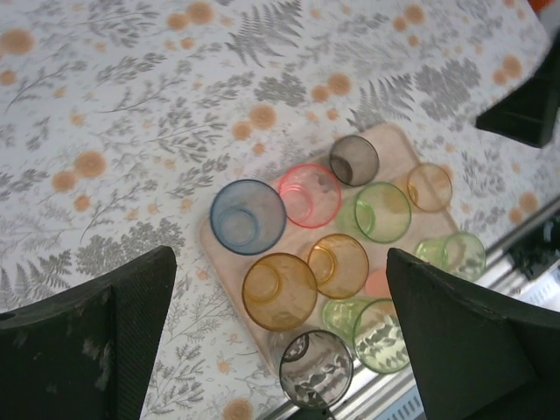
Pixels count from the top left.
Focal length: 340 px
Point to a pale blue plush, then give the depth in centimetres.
pale blue plush not found
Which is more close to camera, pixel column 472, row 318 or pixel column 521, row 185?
pixel column 472, row 318
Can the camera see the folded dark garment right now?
nope
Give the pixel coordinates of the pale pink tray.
column 395, row 144
